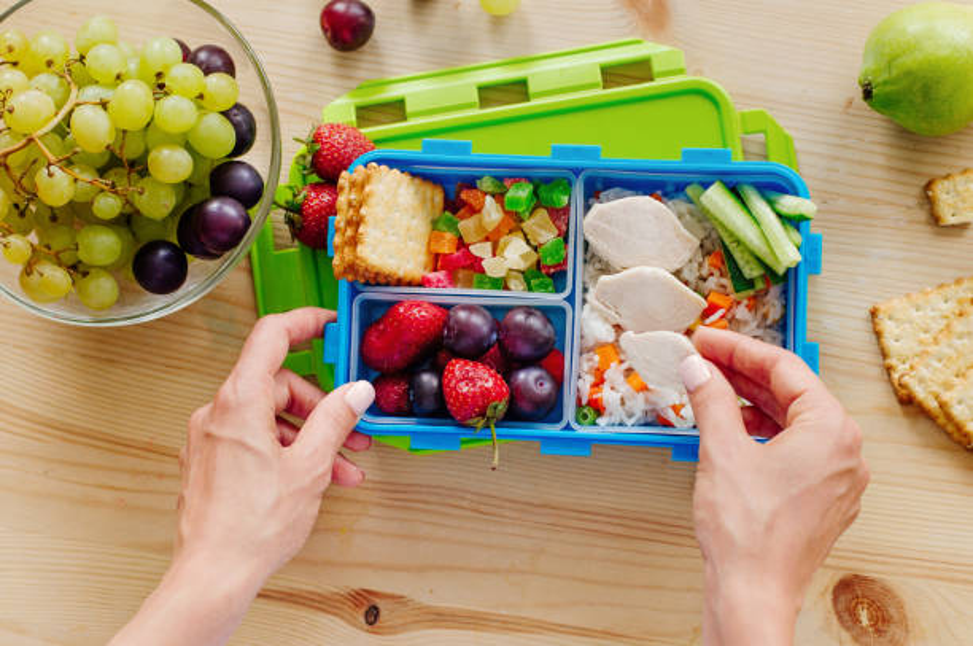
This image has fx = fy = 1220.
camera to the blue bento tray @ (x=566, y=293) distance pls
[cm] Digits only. 58.0
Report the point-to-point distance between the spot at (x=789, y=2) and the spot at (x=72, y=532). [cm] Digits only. 46.4
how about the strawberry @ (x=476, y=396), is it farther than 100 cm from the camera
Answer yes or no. no
